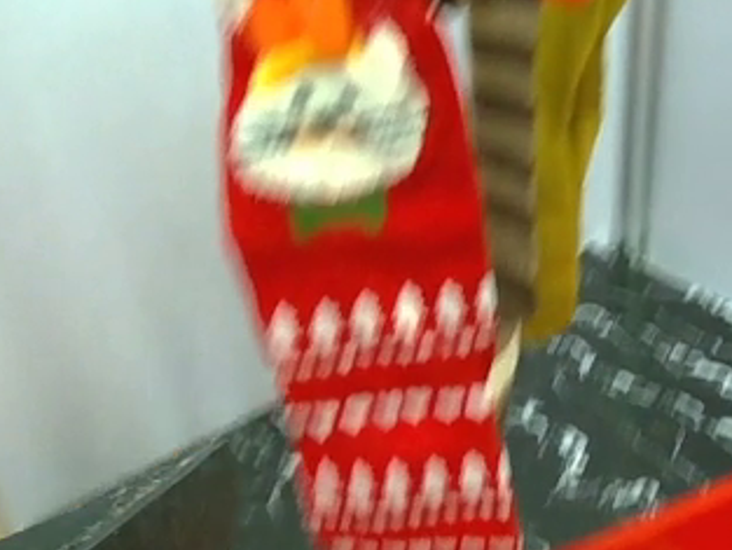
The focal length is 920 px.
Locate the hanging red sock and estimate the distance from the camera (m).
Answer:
(382,331), 0.299 m

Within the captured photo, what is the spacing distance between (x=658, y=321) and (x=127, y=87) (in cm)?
48.1

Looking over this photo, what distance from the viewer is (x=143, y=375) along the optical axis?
67.7cm

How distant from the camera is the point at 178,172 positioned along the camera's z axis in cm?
63.5

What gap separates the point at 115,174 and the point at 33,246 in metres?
0.066

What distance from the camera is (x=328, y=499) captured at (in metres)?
0.335

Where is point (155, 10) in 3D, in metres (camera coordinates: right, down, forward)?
(-0.122, -0.156, 0.586)

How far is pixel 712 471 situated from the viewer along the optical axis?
0.625 metres

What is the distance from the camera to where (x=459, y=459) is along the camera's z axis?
31.9 cm

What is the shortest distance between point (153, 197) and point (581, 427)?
1.148ft

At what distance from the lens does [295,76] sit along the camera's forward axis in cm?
26.9

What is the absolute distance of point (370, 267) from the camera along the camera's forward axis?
290mm

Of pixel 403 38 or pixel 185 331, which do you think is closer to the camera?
pixel 403 38

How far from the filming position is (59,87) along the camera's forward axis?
0.569m

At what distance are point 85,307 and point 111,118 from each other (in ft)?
0.410

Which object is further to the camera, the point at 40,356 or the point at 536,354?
the point at 536,354

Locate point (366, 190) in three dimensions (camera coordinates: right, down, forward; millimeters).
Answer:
(1, -24, 275)

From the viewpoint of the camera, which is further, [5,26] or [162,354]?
[162,354]

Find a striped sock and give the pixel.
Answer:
(510,99)
